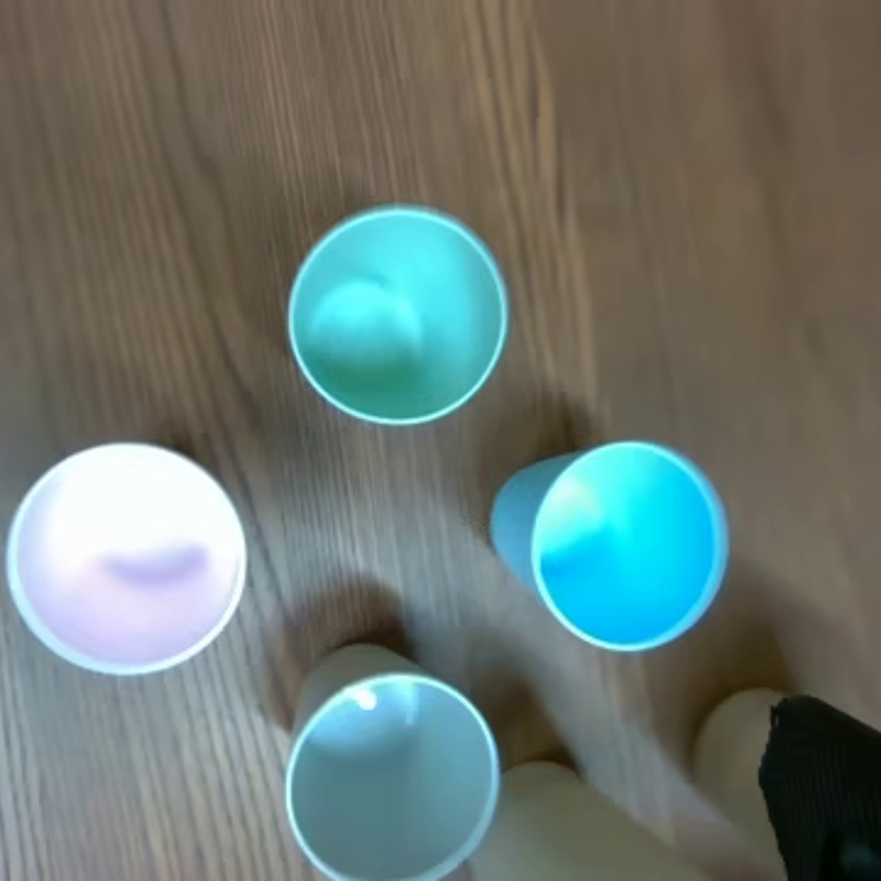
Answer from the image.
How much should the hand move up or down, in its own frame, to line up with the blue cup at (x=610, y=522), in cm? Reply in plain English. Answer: The up/down move of the end effector in its own frame that lines it up with the blue cup at (x=610, y=522) is 12 cm down.
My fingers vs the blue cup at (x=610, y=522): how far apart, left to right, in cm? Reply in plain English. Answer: Laterally, the blue cup at (x=610, y=522) lies away from the gripper tips by 10 cm right.
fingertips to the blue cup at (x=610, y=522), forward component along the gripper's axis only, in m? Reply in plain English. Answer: Counting only the direction the gripper points, the blue cup at (x=610, y=522) is ahead of the jaw tips by 0.24 m.
